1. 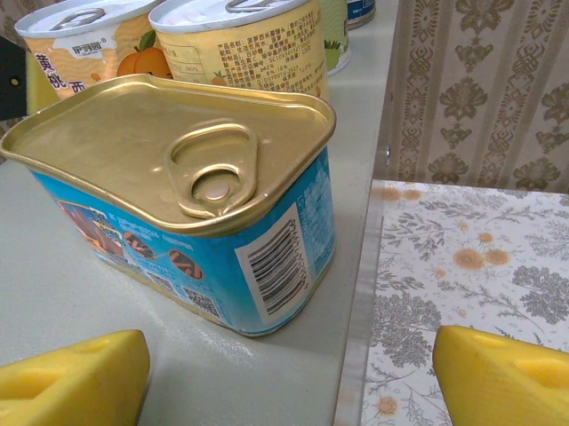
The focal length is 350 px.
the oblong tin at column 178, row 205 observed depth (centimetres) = 7.1
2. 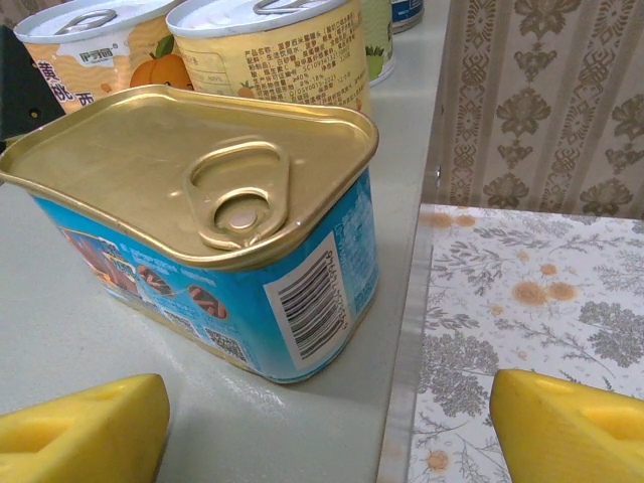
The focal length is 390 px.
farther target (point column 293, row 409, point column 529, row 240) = point column 529, row 240
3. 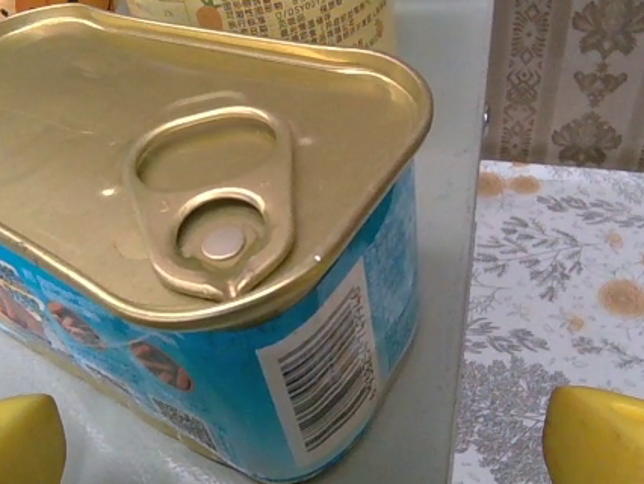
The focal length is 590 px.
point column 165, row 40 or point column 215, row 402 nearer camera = point column 215, row 402
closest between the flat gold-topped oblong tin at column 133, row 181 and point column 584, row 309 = flat gold-topped oblong tin at column 133, row 181
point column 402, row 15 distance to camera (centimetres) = 20.1
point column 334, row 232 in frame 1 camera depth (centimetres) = 11.2
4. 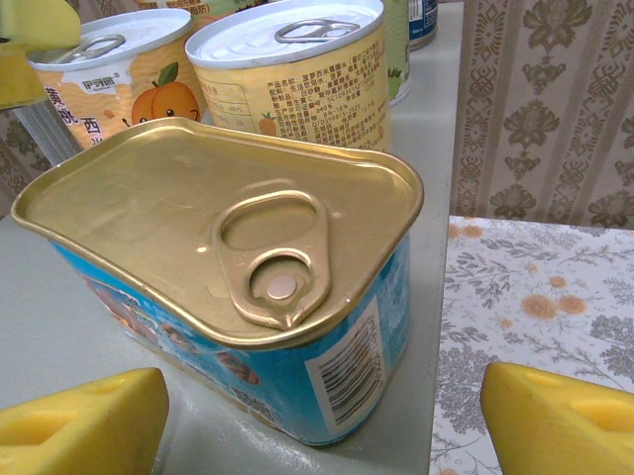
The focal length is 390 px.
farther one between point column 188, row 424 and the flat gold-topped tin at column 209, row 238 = point column 188, row 424
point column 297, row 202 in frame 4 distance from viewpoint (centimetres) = 8.3
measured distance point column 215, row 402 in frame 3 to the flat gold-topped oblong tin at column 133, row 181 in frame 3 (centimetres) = 3.1
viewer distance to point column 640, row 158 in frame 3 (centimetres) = 63.3
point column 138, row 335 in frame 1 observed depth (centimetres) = 8.9
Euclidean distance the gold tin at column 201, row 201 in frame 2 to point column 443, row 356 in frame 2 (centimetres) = 45.5
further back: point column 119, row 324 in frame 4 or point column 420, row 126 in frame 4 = point column 420, row 126 in frame 4
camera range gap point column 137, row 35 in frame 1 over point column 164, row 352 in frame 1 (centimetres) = 6.8
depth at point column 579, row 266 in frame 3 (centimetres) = 55.2
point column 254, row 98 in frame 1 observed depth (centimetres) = 9.8
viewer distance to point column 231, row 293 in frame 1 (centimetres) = 8.3
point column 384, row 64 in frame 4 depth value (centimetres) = 14.5
